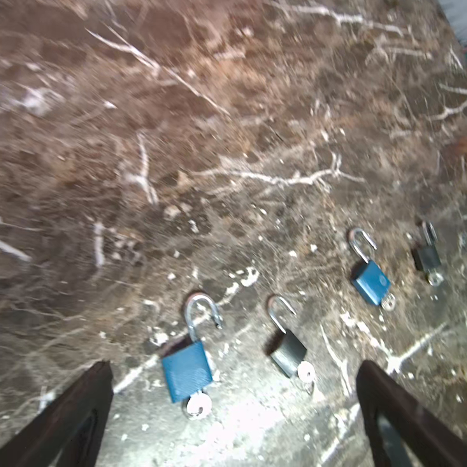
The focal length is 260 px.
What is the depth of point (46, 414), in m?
0.070
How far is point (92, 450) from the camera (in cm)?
8.2
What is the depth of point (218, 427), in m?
0.230
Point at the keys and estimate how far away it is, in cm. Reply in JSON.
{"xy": [199, 404], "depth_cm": 22.4}
